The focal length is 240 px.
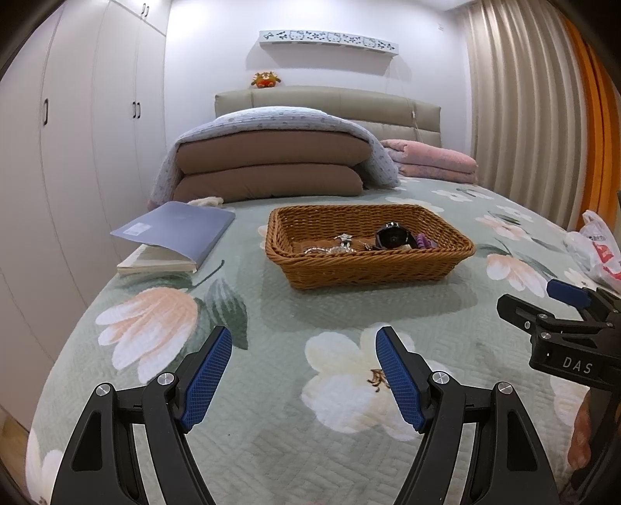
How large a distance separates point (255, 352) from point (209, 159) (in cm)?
63.1

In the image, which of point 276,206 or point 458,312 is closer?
point 458,312

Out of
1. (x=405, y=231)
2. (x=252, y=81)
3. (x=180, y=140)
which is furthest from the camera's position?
(x=252, y=81)

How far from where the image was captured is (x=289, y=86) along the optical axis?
4.905 ft

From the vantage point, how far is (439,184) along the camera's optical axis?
44.23 inches

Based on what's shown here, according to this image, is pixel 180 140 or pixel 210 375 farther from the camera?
pixel 180 140

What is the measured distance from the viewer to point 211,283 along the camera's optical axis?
0.321m

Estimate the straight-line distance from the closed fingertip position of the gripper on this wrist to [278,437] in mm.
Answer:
96

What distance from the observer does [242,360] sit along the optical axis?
0.212m

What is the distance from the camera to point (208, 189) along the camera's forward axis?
26.21 inches

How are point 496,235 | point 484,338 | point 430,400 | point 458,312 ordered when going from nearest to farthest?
point 430,400 → point 484,338 → point 458,312 → point 496,235

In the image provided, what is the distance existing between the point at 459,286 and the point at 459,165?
1.387m

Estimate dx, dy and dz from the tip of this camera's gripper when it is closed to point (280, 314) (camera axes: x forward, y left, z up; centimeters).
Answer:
(13.9, 2.8, -2.0)

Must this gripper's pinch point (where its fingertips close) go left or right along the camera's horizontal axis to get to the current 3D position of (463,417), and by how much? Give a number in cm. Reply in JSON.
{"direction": "right", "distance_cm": 4.6}

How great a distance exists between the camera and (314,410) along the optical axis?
0.167 m

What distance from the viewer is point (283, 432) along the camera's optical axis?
149 mm

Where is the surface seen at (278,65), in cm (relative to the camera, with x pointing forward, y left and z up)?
(145.1, 21.9, 165.2)

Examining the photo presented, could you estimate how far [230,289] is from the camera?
12.24 inches

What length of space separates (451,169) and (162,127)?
2.236m

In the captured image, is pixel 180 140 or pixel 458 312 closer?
pixel 458 312

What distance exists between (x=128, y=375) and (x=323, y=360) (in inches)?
7.97

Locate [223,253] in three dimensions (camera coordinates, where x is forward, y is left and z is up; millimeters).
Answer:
(406, 144, 23)

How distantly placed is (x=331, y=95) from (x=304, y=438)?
6.451ft

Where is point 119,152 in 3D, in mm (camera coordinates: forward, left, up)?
(1015, 1144, 697)

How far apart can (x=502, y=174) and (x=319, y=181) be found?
189.7 cm

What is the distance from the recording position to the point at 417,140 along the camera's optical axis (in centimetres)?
166.7

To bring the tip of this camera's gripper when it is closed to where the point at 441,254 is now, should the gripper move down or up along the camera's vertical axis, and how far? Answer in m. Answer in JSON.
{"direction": "up", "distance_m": 0.049}
